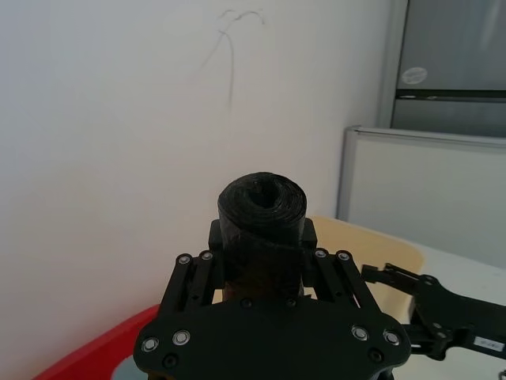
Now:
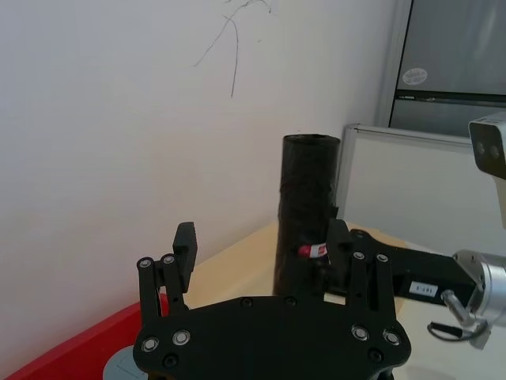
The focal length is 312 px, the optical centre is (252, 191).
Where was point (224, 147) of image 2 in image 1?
[224, 155]
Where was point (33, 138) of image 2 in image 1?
[41, 156]
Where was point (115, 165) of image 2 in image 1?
[118, 177]
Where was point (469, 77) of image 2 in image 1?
[469, 75]
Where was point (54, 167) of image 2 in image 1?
[62, 181]
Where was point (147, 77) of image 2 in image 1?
[146, 92]
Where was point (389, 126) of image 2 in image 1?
[391, 125]
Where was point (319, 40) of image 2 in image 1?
[314, 46]
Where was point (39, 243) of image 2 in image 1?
[50, 253]
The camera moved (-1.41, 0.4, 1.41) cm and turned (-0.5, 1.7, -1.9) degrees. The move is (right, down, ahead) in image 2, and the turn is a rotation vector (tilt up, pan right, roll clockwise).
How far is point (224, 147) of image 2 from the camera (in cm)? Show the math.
In image 1: (224, 155)
Lens distortion: small
Without the rotation = (224, 155) rotated by (0.5, -1.7, 1.9) degrees = (216, 151)
Shift in x = 216 − 224 = -8 px, too small to triangulate
Depth ≈ 47.4 cm
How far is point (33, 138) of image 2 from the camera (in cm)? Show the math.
In image 1: (41, 156)
Lens distortion: small
Without the rotation = (41, 156) rotated by (0.5, -1.7, 1.9) degrees = (28, 145)
Shift in y = 145 − 138 = 7 px, too small to triangulate
Depth ≈ 27.4 cm
